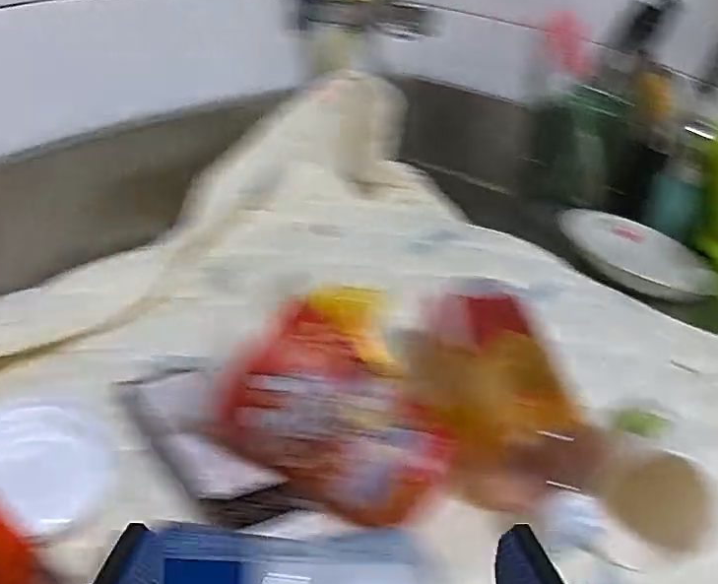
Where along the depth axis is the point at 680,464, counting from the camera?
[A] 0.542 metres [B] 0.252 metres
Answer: [B] 0.252 metres
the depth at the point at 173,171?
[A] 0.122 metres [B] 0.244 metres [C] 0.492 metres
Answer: [C] 0.492 metres
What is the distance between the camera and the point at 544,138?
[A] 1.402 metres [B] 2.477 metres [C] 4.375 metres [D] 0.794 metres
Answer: [D] 0.794 metres
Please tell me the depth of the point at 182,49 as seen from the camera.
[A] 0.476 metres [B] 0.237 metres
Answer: [A] 0.476 metres
